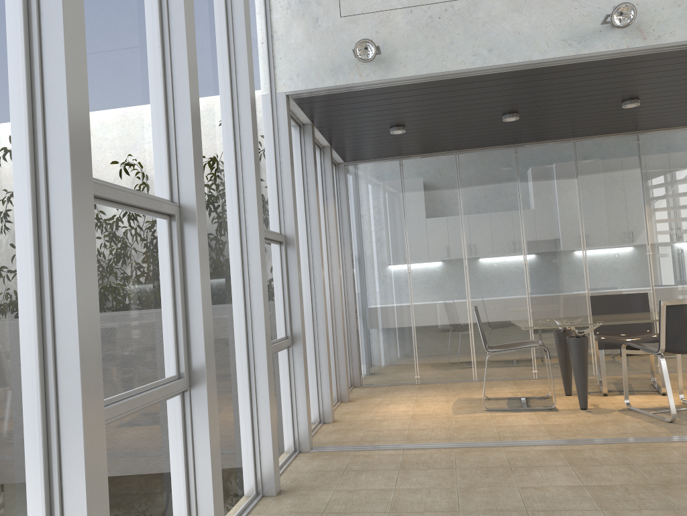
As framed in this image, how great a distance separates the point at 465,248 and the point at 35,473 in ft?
19.2

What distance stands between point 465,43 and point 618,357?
417cm

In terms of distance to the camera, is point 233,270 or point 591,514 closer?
point 591,514

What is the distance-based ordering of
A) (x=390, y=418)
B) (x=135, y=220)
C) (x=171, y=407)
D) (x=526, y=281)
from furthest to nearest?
(x=526, y=281) → (x=390, y=418) → (x=171, y=407) → (x=135, y=220)

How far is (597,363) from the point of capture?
614 cm

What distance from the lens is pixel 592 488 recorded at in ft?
10.7

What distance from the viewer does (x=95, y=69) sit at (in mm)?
2151

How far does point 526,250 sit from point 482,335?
1.87 meters

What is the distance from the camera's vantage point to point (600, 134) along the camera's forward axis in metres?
6.68

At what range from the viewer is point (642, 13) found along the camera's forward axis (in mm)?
4125

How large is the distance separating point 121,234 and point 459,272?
5.24 m

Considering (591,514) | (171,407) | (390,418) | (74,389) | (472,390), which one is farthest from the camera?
(472,390)

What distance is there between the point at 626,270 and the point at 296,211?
4.14 metres

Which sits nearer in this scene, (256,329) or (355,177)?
(256,329)

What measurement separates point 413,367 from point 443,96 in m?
3.34

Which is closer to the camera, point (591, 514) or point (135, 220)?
point (135, 220)

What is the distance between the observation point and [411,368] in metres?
6.99

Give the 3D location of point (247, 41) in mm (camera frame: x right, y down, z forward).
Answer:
(-587, -1325, 3655)

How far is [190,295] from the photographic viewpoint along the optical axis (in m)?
2.65

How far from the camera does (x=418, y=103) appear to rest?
502cm

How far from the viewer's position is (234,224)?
3493mm

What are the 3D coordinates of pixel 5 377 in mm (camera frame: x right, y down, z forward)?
(-907, 319, 1594)

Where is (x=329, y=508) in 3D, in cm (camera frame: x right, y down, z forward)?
(-8, 136, 323)
